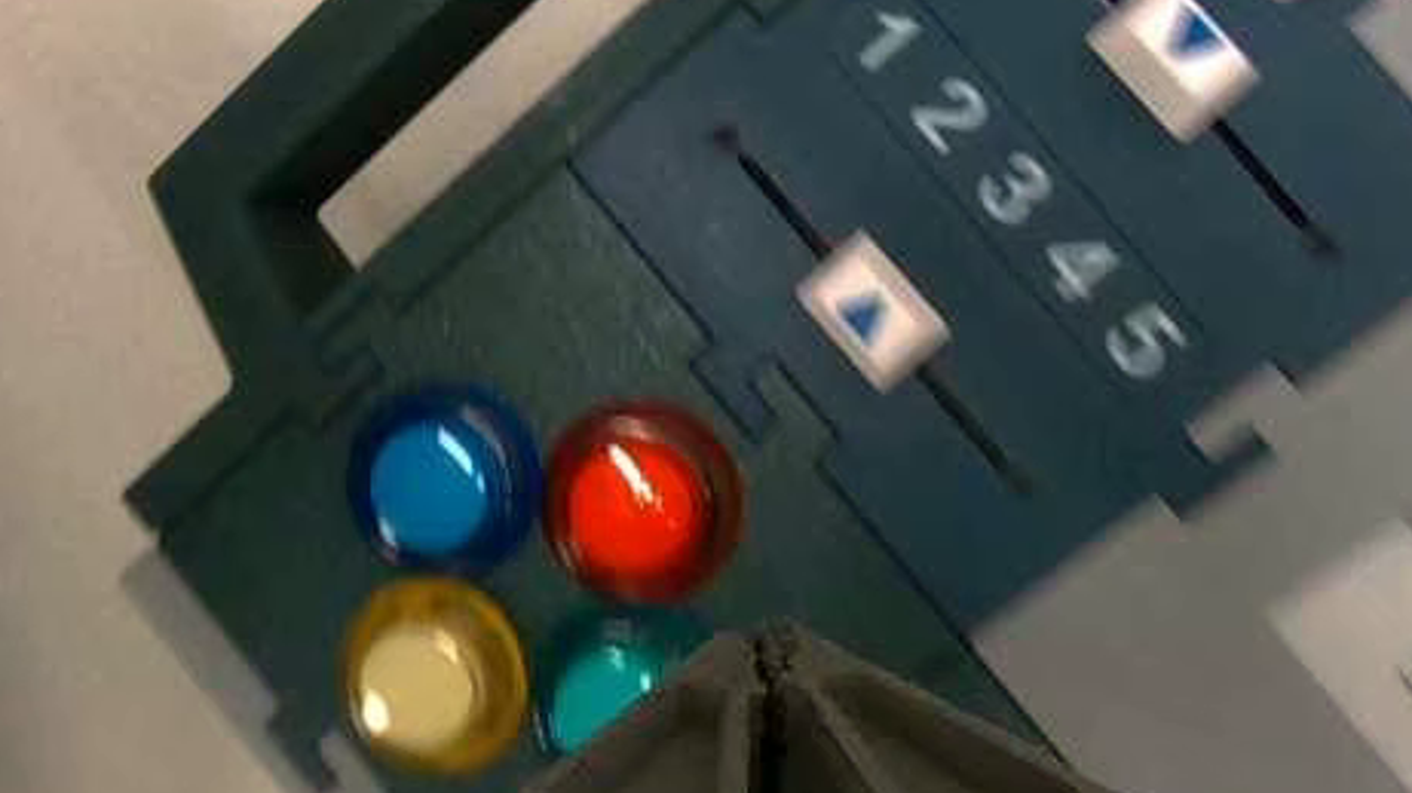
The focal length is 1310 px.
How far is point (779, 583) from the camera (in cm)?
21.1
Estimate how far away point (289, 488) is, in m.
0.225
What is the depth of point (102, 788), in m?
0.339
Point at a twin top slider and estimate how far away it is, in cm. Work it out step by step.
Position in the image: (1177, 53)
Endpoints: (1124, 3), (1226, 112)
Size in the image = sqrt((1226 - 1124)**2 + (112 - 3)**2) = 149 px
Actual size ~ 2.1 cm
Distance = focal length * actual size / size in the image = 1310 * 2.1 / 149 = 18.5 cm
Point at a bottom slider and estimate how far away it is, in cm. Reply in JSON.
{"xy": [877, 310], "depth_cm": 19.7}
